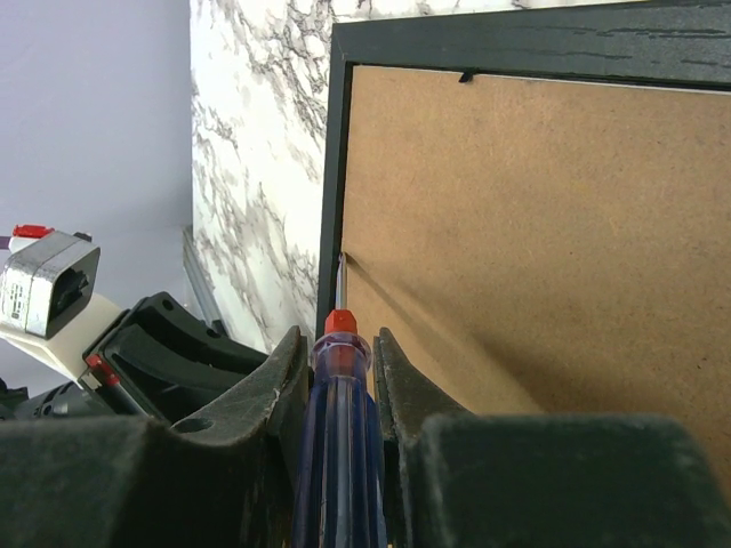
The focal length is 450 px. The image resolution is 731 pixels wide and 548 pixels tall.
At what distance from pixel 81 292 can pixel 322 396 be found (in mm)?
190

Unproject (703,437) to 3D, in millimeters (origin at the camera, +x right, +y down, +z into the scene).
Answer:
(75, 36, 99)

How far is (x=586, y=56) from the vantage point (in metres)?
0.108

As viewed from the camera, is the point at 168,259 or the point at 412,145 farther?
the point at 168,259

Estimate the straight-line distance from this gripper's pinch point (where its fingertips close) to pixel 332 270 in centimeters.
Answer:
9.8

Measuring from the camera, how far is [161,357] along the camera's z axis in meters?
0.241

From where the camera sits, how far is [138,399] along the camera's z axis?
235mm

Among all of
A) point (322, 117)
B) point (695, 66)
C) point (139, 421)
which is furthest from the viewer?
point (322, 117)

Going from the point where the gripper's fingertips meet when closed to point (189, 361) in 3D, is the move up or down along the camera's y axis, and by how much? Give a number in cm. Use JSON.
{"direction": "down", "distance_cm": 2.8}

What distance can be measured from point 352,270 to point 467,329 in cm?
8.4

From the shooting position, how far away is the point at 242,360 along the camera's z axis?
10.77 inches

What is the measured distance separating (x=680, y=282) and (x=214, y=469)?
0.103 metres

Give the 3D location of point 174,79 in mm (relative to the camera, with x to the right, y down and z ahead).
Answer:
(-240, -244, 546)

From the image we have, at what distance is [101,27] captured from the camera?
482mm

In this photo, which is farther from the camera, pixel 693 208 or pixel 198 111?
pixel 198 111

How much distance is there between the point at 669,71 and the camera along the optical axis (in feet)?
0.304

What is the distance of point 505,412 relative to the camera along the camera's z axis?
150mm

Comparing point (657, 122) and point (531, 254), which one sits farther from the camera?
point (531, 254)

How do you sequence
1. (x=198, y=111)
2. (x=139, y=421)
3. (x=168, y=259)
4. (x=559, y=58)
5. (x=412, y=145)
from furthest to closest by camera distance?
(x=168, y=259) → (x=198, y=111) → (x=412, y=145) → (x=559, y=58) → (x=139, y=421)

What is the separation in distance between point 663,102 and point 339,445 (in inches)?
4.07

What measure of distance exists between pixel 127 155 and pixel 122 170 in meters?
0.022

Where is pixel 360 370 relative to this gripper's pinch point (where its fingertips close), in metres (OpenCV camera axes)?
(0.003, 0.007, -0.021)

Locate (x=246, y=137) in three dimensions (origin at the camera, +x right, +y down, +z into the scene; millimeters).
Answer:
(-102, -116, 370)

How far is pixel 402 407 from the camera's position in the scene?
0.267 feet

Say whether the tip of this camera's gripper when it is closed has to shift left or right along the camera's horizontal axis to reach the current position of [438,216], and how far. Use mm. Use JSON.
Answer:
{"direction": "right", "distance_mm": 31}

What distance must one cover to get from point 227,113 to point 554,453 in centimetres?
43.1

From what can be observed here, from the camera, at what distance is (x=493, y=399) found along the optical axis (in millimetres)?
154
